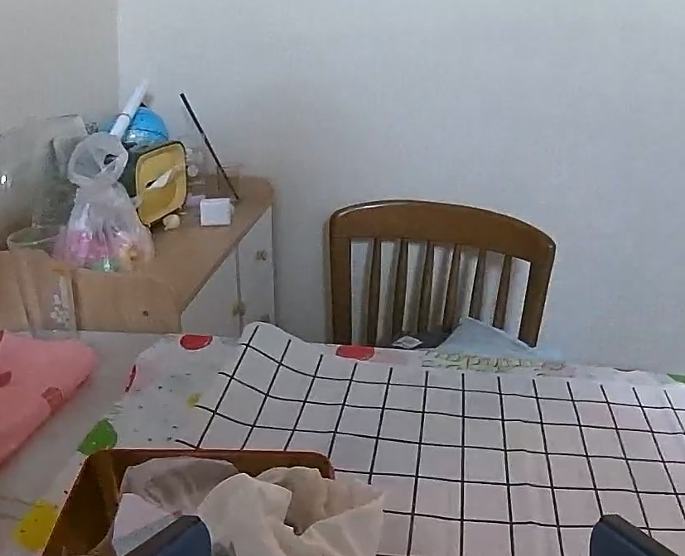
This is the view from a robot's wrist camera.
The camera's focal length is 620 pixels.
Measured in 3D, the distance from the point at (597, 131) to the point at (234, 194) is 30in.
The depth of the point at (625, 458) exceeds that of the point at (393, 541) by 3in.
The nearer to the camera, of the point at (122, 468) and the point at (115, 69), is the point at (122, 468).
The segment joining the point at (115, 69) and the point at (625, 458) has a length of 48in.
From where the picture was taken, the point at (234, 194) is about 49in away.
